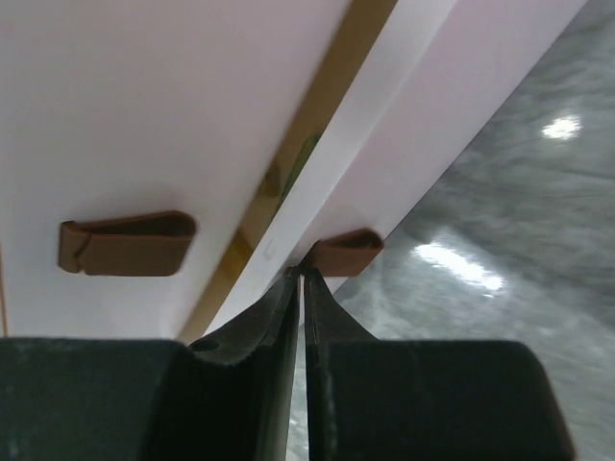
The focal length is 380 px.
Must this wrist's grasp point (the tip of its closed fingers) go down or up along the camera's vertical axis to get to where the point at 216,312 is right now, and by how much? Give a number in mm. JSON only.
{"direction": "down", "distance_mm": 21}

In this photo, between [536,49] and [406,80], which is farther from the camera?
[536,49]

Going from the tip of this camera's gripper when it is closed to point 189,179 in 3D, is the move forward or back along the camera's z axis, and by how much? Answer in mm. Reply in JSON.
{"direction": "back", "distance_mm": 30}

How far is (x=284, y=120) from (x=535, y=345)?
5.27 inches

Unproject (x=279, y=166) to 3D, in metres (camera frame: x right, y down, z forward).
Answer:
(-0.013, -0.022, 0.134)

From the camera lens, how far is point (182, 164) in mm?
113

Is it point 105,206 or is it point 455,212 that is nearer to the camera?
point 105,206

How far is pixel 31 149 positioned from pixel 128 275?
0.171 feet

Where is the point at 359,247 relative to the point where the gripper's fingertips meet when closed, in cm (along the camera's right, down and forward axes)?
(2.3, -1.1, 0.3)

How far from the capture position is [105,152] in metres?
0.10

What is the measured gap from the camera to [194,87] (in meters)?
0.10

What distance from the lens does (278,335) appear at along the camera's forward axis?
3.22 inches

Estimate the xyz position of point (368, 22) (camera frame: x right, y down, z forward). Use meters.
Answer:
(0.015, -0.056, 0.101)

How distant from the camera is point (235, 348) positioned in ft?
0.24

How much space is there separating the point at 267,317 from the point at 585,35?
138 millimetres

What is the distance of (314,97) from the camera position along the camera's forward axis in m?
0.12

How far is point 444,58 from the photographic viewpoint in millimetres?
103

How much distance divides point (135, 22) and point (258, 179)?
6.8cm

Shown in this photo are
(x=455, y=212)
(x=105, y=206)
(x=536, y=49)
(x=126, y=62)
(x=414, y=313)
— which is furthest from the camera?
(x=414, y=313)

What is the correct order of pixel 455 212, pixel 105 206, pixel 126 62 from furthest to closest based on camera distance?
pixel 455 212
pixel 105 206
pixel 126 62

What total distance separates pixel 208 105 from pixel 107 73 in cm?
2.6

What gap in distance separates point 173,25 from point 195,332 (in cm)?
15.4

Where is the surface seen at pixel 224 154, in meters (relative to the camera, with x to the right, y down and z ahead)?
(-0.029, -0.024, 0.119)

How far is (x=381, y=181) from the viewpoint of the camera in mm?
137

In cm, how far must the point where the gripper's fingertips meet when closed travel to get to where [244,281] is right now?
2.4

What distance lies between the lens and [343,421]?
0.03 meters
